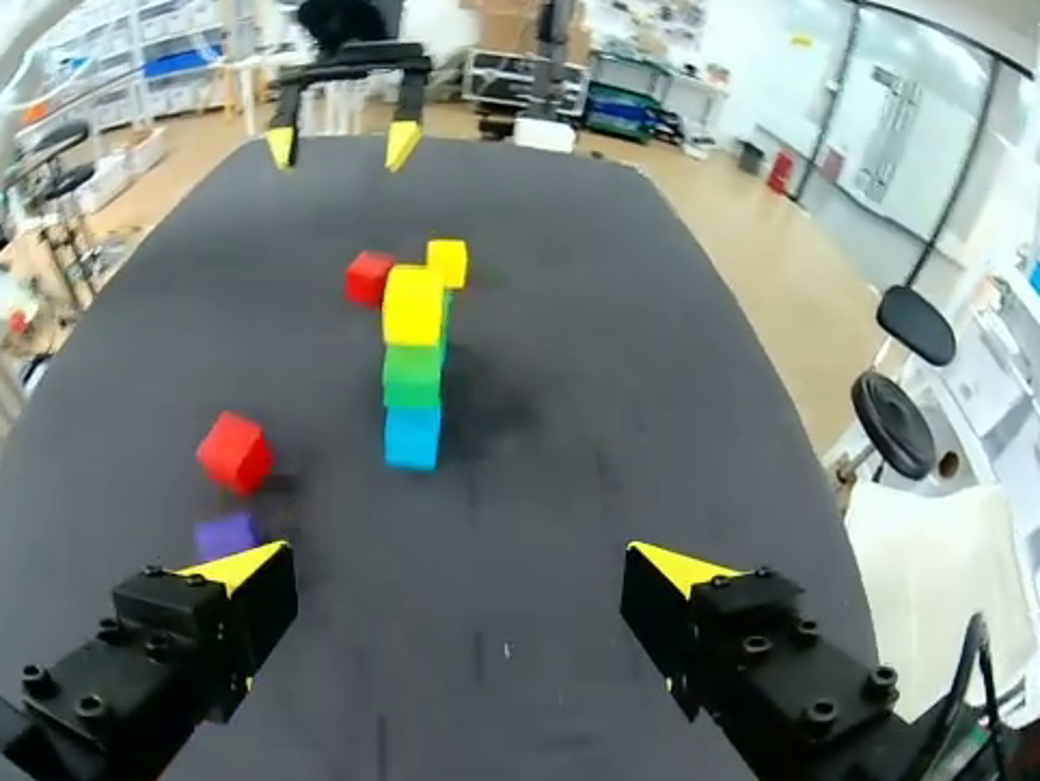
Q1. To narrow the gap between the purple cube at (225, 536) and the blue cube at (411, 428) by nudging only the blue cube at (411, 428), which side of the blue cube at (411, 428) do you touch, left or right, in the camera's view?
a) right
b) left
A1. a) right

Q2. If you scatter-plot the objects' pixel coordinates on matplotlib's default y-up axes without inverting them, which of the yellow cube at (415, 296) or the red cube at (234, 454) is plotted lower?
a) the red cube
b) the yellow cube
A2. b) the yellow cube

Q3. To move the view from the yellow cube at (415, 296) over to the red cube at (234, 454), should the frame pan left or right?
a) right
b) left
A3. b) left

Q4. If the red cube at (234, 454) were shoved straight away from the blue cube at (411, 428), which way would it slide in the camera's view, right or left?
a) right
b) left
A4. b) left

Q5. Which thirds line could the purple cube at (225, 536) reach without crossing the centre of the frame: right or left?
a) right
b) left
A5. b) left

